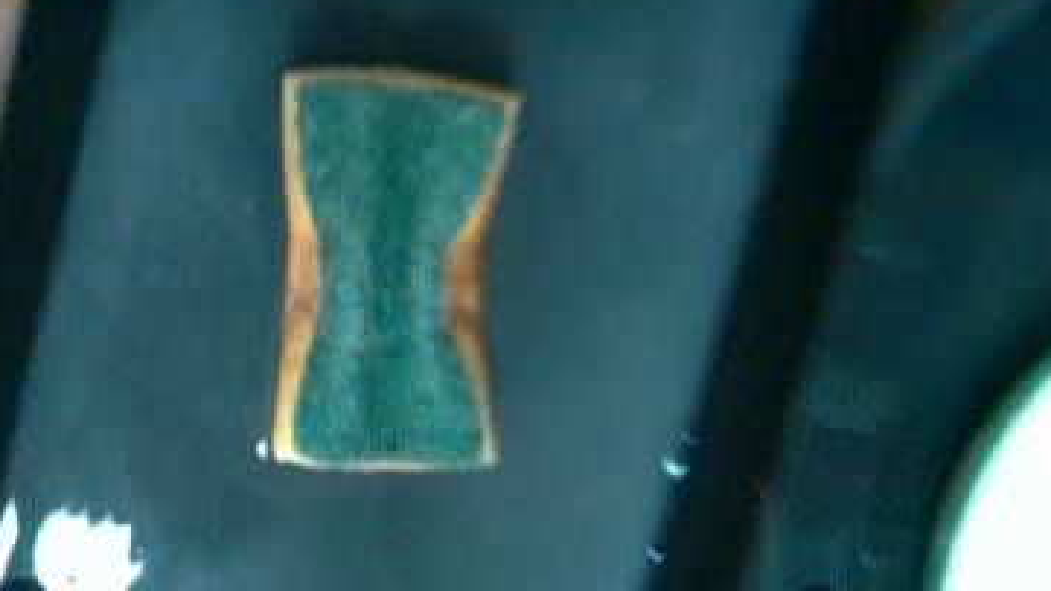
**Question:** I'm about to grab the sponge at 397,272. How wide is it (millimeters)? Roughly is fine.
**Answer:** 47

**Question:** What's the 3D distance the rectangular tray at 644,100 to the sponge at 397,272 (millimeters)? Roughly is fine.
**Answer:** 82

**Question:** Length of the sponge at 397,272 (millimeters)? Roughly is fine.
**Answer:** 93

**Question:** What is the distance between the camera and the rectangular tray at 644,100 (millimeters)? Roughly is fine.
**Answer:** 246

